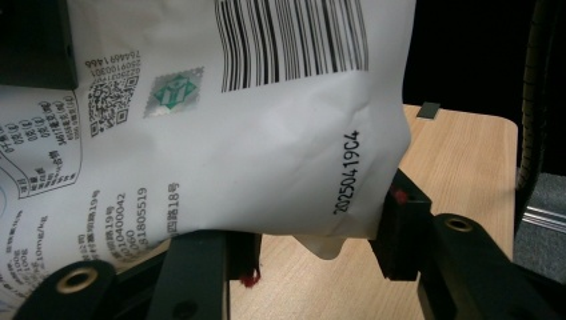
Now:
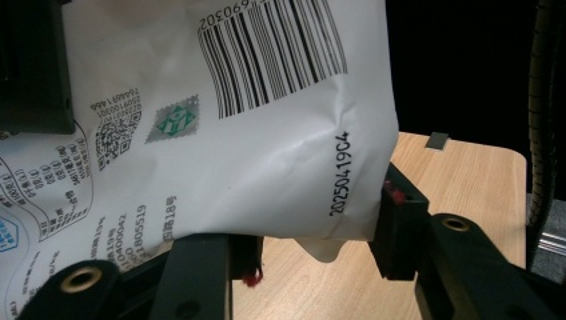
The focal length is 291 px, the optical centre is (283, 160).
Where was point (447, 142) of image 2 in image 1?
[439, 111]
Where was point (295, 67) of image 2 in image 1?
moved
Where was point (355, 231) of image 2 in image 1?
on the gripper
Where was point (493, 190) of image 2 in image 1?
[483, 156]
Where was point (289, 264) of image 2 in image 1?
hidden
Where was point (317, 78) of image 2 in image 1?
moved
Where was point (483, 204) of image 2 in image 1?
[474, 170]
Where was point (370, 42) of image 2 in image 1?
moved
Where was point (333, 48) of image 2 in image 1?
moved
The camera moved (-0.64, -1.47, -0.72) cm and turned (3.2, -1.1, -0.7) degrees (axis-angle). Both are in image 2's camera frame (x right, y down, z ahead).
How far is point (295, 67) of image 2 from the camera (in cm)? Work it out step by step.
Same point in image 1: it moved, so can't triangulate
Depth ≈ 6.6 cm
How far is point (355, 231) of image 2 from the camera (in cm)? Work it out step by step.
Same point in image 1: it moves with the camera, so can't triangulate
Depth ≈ 7.6 cm
